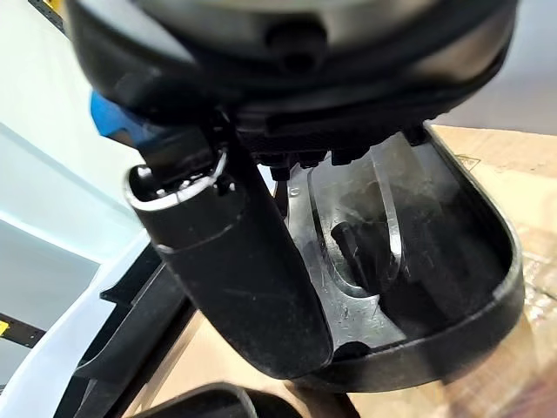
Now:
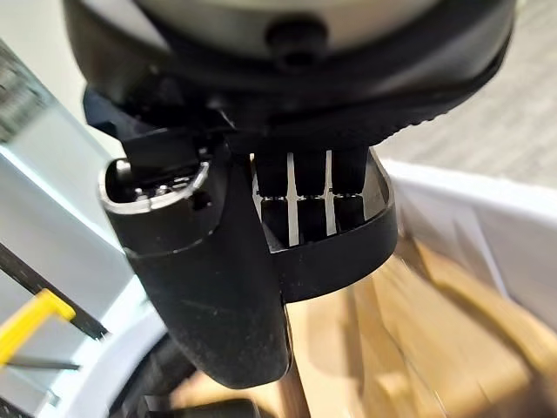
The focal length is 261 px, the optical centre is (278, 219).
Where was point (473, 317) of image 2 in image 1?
out of view
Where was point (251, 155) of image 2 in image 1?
moved
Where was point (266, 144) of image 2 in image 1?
on the gripper
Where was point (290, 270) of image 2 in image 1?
moved
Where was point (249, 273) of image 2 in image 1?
on the gripper
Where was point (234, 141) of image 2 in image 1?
on the gripper
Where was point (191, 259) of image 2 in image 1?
on the gripper
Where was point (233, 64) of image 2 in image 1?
on the gripper
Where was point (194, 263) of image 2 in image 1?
on the gripper
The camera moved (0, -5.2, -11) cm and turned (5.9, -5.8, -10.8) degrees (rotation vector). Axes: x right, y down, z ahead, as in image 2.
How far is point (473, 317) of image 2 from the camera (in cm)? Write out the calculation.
In image 1: out of view, so can't triangulate
Estimated depth ≈ 19.3 cm
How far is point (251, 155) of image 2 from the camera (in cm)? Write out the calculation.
In image 1: it moved, so can't triangulate
Estimated depth ≈ 8.4 cm
